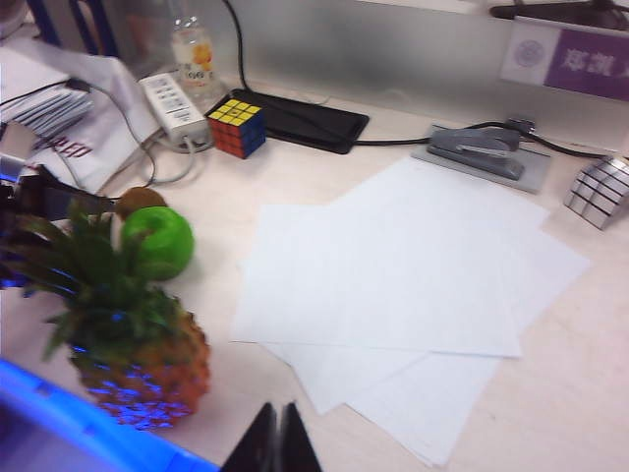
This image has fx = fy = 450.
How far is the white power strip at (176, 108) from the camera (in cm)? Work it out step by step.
Actual size: about 6.2 cm
Edge pixels: (158, 120), (190, 100)
Size in pixels = sqrt((190 - 158)^2 + (120 - 100)^2) = 38 px
Depth = focal length * actual size / size in pixels = 450 * 6.2 / 38 = 73.4 cm
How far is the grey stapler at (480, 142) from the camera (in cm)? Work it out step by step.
Actual size: about 5.2 cm
Edge pixels: (473, 166), (485, 129)
Size in pixels = sqrt((485 - 473)^2 + (166 - 129)^2) = 39 px
Depth = focal length * actual size / size in pixels = 450 * 5.2 / 39 = 60.0 cm
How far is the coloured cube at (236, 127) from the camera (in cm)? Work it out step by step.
Actual size: about 9.1 cm
Edge pixels: (232, 99), (242, 157)
Size in pixels = sqrt((242 - 232)^2 + (157 - 99)^2) = 59 px
Depth = focal length * actual size / size in pixels = 450 * 9.1 / 59 = 69.4 cm
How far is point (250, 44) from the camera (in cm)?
79.3
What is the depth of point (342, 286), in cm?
51.2
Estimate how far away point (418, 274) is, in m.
0.52
